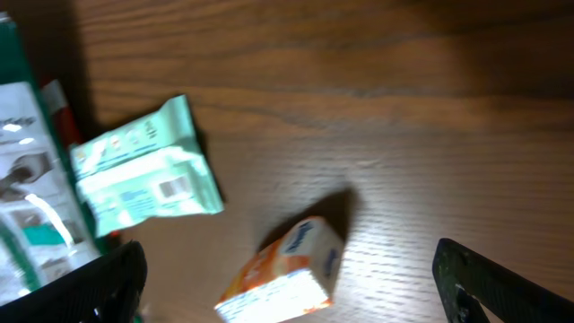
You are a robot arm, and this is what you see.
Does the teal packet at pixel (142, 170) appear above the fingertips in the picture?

yes

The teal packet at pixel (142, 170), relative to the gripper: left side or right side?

left

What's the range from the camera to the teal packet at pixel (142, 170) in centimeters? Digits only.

21.2

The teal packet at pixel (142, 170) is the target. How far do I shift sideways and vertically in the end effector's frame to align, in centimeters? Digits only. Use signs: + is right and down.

(-10.5, 2.4)

